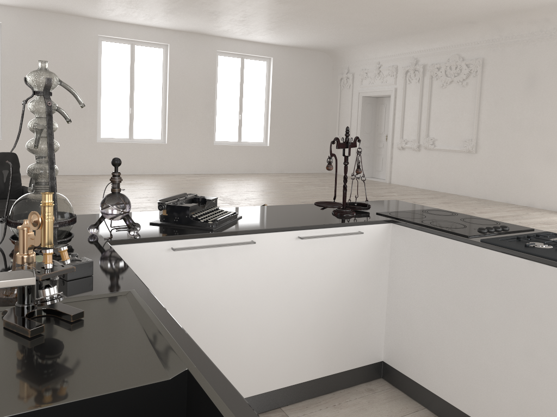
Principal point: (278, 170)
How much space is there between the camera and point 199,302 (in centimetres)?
205

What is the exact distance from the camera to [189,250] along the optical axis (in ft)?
6.56

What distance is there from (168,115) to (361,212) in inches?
425

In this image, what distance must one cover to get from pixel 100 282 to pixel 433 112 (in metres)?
11.5

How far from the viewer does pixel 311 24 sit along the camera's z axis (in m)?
11.2

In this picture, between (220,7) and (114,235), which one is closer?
(114,235)

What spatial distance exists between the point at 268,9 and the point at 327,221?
843cm

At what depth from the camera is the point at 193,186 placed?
1057 cm

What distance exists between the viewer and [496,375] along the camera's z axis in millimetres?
2024

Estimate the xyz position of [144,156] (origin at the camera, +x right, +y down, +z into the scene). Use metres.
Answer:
(-3.52, -0.37, 12.62)

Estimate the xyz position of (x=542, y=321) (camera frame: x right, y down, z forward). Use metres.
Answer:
(1.02, 0.59, 1.85)

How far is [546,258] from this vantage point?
6.10ft

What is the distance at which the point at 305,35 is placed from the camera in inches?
496

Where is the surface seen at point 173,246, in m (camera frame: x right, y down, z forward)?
(-0.43, 0.31, 1.96)

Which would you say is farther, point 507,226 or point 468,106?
point 468,106

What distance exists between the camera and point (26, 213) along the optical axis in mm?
1621

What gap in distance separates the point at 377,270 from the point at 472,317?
55 cm

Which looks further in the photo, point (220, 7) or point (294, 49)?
point (294, 49)

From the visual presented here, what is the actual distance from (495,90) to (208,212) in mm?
9683

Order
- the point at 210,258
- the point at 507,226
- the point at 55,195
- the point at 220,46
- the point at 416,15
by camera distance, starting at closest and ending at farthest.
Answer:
1. the point at 55,195
2. the point at 210,258
3. the point at 507,226
4. the point at 416,15
5. the point at 220,46

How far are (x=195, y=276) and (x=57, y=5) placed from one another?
1042 cm

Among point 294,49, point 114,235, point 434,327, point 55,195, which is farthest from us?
point 294,49

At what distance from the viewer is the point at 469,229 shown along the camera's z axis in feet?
7.63
